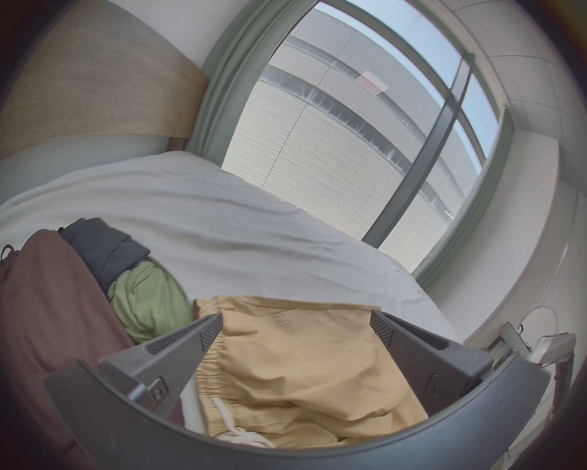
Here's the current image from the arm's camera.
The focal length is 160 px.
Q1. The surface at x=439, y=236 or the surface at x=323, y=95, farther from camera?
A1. The surface at x=439, y=236.

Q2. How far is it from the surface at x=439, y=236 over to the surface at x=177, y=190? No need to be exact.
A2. Approx. 2146 mm.

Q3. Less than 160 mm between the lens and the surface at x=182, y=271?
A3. No.

